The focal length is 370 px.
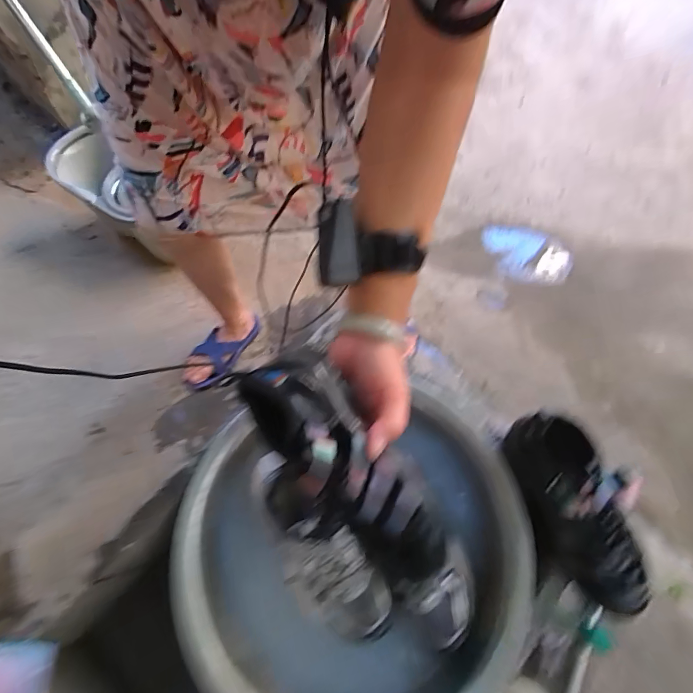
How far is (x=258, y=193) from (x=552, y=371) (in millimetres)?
919

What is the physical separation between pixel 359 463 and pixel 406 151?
247 millimetres

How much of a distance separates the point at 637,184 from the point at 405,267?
5.497ft

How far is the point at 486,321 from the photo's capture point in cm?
117.3

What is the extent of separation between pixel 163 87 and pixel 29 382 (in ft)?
2.950

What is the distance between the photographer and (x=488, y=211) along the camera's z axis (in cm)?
135.8

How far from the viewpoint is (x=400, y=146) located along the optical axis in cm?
29.6

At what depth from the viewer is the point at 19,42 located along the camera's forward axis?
1142mm

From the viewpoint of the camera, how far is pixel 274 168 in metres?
0.593

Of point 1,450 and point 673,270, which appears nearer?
point 1,450

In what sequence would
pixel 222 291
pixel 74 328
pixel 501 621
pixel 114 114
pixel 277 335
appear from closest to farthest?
pixel 501 621 < pixel 114 114 < pixel 222 291 < pixel 277 335 < pixel 74 328

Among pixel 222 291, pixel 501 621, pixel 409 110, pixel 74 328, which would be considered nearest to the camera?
pixel 409 110

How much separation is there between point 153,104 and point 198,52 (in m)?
0.107

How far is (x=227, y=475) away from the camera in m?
0.463

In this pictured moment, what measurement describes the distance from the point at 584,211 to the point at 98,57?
4.989 feet

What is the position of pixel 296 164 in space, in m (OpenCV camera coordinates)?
(-0.081, -0.292, 0.593)

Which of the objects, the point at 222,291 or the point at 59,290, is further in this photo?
the point at 59,290

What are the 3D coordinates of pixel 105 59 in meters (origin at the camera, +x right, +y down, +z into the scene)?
(-0.289, -0.345, 0.443)

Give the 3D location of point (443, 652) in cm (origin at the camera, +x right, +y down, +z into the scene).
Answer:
(10.7, 33.7, 40.7)

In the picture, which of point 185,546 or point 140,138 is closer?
point 185,546

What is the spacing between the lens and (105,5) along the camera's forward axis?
41.1 cm

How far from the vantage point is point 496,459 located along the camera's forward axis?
470 millimetres

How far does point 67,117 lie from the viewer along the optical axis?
52.53 inches
